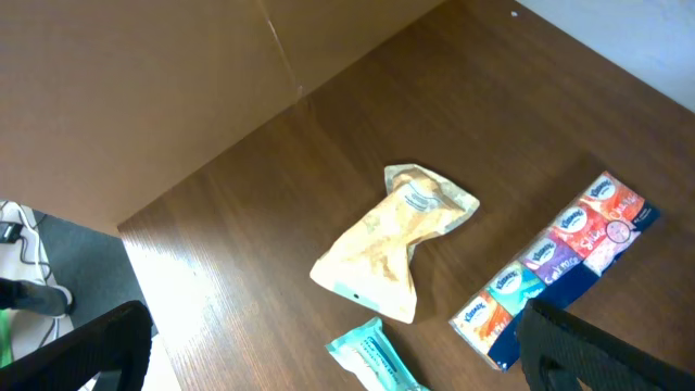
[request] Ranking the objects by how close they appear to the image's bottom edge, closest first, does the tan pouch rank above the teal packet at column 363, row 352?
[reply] no
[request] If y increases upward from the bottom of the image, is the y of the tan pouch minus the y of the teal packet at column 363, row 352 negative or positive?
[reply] positive
